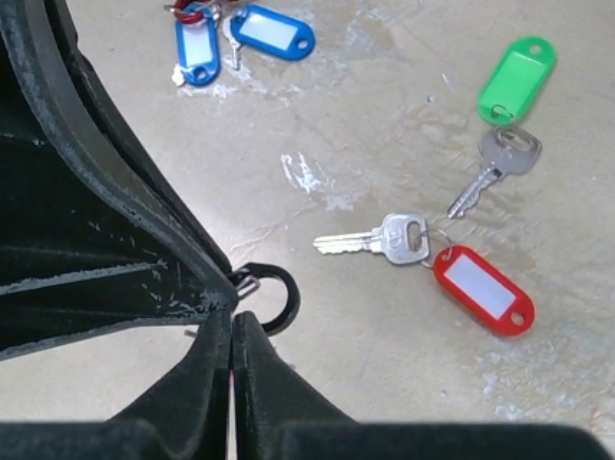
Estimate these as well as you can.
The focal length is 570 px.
In pixel coordinates, is x of the blue tag at pixel (263, 29) minus x of the green-tag key at pixel (508, 96) positive or negative?
Answer: Negative.
When pixel columns are numbered from the left, which object has the smaller column index, the green-tag key at pixel (508, 96) or the blue tag at pixel (263, 29)?
Answer: The blue tag.
Poking the red-tag key at pixel (463, 272) so it moves toward the image's vertical centre line: right or left side?
Answer: Right.
Where should a text box go to avoid covering the red-tag key at pixel (463, 272), left or right?
Answer: Left.
